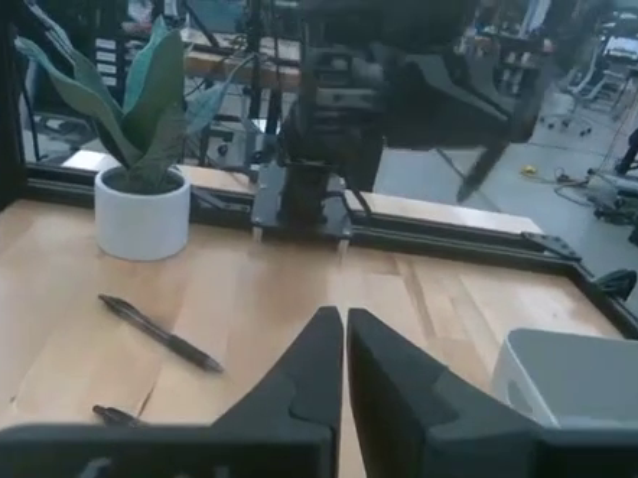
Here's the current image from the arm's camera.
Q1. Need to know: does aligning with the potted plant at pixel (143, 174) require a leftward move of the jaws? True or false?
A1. true

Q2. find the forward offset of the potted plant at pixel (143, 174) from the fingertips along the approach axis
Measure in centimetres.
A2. 37.8 centimetres

